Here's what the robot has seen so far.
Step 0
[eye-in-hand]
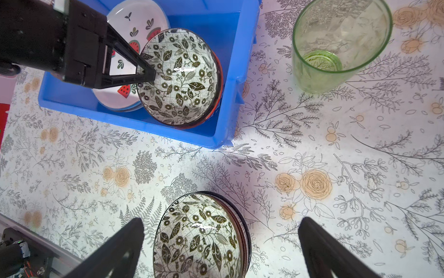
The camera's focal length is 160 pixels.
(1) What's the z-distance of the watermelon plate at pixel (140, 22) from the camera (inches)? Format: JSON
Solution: {"result_in": 12.2}
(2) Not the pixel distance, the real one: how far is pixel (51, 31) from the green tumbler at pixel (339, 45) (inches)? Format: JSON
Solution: {"result_in": 12.7}
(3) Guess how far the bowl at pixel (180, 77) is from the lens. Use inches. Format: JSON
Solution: {"result_in": 9.9}
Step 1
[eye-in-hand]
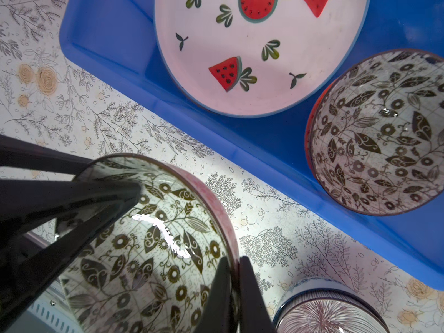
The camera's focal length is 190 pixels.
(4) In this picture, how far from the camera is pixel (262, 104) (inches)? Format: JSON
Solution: {"result_in": 7.4}
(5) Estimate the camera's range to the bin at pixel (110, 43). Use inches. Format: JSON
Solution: {"result_in": 7.7}
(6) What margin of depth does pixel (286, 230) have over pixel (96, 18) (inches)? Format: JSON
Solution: {"result_in": 2.6}
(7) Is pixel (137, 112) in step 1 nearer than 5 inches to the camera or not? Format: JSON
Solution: {"result": false}
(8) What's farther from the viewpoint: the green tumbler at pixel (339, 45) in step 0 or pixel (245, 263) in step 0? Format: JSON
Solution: {"result": "green tumbler at pixel (339, 45) in step 0"}
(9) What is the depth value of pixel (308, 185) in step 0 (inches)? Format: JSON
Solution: {"result_in": 9.2}
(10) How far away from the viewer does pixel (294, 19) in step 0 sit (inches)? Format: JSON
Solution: {"result_in": 10.3}
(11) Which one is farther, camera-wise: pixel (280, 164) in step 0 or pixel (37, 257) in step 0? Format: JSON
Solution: {"result": "pixel (37, 257) in step 0"}
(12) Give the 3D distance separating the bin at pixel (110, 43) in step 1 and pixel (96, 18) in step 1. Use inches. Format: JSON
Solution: {"result_in": 0.9}
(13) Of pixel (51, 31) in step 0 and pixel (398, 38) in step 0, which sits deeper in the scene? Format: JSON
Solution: {"result": "pixel (398, 38) in step 0"}
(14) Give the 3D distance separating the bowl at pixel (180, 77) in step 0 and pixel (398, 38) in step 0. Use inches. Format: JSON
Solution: {"result_in": 12.1}
